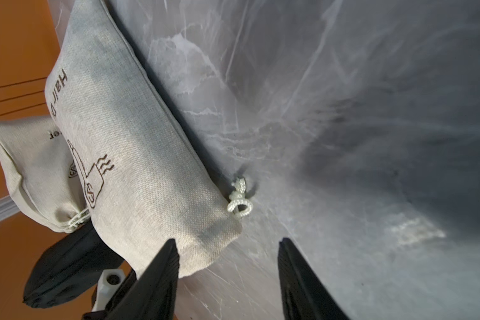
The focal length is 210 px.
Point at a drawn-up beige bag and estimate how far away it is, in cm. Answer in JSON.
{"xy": [35, 155], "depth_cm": 37.8}
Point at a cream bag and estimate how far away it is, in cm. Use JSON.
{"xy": [153, 195], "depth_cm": 14.8}
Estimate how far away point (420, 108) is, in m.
0.067
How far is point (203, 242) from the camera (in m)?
0.136
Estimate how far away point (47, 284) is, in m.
0.353
